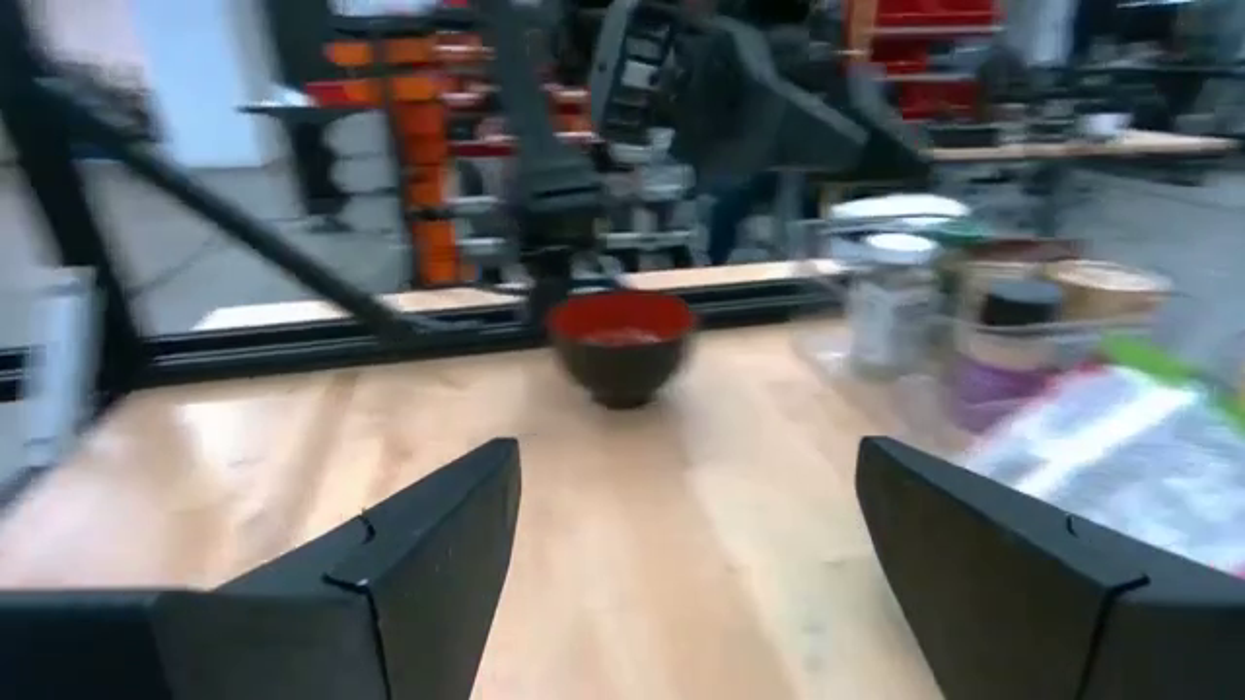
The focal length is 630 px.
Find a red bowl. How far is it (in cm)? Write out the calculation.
Position in the image: (623, 349)
Edges: (557, 350), (685, 350)
Size in pixels = 685 - 557 = 128 px
Physical size ≈ 9.3 cm
Distance from the camera = focal length × physical size / size in pixels = 630 × 9.3 / 128 = 45.8 cm
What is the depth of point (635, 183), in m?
2.26
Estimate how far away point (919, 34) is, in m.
4.10
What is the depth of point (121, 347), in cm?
51.0
